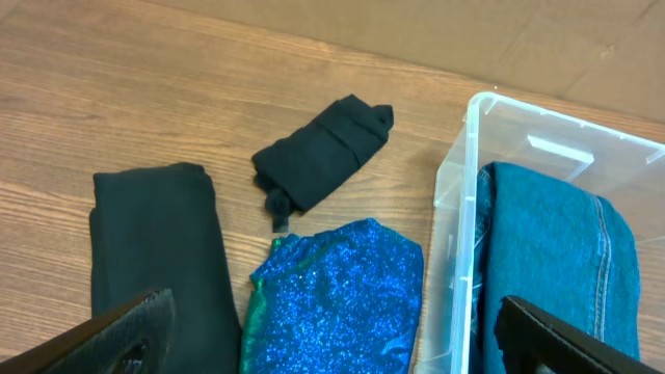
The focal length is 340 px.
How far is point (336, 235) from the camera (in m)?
0.365
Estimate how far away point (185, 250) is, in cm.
33.8
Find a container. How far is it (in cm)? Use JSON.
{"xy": [606, 160], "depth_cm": 42.0}
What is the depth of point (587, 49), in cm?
54.1
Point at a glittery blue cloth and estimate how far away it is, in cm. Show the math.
Position in the image: (334, 313)
Opposite edges: (251, 296), (421, 296)
Size in pixels = 421 − 251 = 170 px
Physical size ≈ 17.4 cm
Depth = focal length × physical size ÷ size in pixels = 340 × 17.4 ÷ 170 = 34.8 cm
